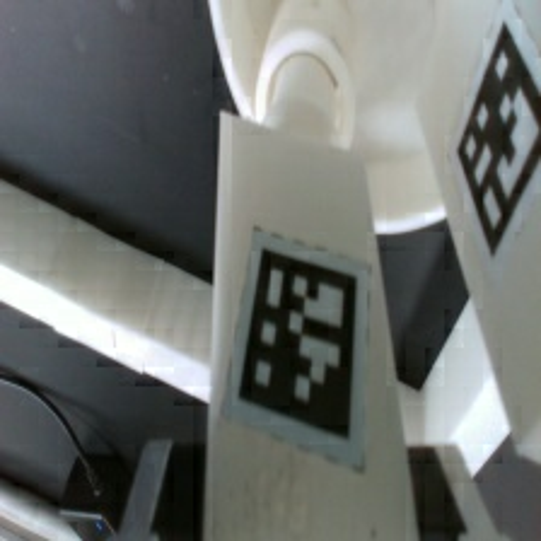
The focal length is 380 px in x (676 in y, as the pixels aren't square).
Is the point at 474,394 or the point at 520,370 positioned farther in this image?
the point at 474,394

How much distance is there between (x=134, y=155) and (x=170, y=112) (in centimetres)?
2.8

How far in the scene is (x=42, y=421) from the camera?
1.144 feet

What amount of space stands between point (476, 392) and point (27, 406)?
0.357m

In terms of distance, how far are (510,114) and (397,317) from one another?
0.424ft

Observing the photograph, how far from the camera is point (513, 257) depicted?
7.6cm

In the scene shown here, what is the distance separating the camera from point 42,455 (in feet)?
1.253

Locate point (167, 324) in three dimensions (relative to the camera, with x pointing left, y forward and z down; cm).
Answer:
(5.7, 20.6, 1.8)

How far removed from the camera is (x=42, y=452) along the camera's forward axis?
0.380 metres

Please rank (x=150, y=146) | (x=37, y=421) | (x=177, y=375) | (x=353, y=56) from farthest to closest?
(x=37, y=421), (x=177, y=375), (x=150, y=146), (x=353, y=56)

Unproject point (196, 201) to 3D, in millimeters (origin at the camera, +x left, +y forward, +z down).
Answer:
(40, 197, -19)

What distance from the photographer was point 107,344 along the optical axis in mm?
208

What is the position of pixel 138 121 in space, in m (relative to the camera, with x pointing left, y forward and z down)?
(0.065, 0.182, -0.039)

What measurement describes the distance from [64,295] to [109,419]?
0.139 meters

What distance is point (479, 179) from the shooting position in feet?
0.289

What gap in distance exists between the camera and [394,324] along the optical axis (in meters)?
0.206

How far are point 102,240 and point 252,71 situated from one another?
12.8 centimetres

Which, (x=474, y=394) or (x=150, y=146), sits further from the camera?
(x=150, y=146)

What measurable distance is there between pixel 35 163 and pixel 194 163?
0.093 m

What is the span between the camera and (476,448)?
0.589 ft

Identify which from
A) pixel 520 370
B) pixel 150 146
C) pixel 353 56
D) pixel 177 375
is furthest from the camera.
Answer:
pixel 177 375

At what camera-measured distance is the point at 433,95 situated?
0.111 m

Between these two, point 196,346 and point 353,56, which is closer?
point 353,56
